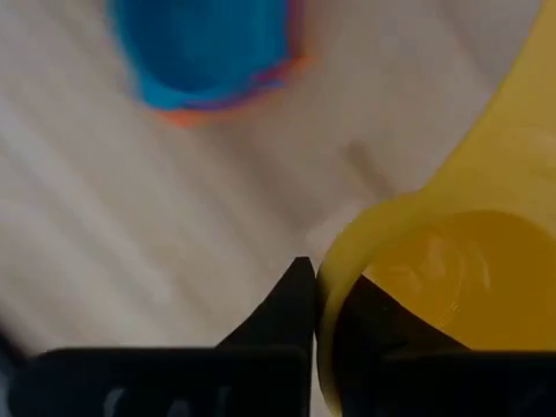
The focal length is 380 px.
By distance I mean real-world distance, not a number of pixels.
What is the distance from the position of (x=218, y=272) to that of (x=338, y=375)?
0.177m

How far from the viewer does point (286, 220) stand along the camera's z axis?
234 millimetres

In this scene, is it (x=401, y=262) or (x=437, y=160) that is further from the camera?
(x=437, y=160)

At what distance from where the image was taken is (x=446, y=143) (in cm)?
20.3

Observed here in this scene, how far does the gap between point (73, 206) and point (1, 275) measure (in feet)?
0.307

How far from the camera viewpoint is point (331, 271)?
0.094m

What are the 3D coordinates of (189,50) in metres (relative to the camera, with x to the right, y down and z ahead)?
(-0.039, -0.070, 0.167)

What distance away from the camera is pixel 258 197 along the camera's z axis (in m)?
0.234

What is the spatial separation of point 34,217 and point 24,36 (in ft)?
0.391

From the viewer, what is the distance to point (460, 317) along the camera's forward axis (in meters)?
0.128

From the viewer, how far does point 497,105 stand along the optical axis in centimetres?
19.2

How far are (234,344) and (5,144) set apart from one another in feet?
0.901

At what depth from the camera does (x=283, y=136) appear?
0.220 m

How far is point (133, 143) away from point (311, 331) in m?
0.210

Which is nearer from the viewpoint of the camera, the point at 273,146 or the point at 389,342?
the point at 389,342

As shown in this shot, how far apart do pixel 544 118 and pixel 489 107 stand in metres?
0.028

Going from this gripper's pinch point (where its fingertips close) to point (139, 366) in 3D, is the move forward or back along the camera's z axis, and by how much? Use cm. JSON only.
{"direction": "back", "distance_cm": 7.4}

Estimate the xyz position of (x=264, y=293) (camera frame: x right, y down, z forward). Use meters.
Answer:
(-0.009, 0.057, 0.252)

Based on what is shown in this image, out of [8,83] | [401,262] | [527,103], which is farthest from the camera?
[8,83]

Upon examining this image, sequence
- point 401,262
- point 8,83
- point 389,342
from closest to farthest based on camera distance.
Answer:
point 389,342 → point 401,262 → point 8,83

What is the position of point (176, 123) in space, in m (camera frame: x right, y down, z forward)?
(-0.062, -0.052, 0.231)

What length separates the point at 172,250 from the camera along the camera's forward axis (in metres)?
0.256

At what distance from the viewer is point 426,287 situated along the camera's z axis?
12.6cm

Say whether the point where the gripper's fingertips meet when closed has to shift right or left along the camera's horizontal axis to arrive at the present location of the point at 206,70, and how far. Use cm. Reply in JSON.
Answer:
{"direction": "left", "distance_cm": 4.5}

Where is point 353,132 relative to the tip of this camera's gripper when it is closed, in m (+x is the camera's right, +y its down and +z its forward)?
(0.029, -0.063, 0.102)

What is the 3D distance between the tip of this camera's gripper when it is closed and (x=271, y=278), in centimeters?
14.2
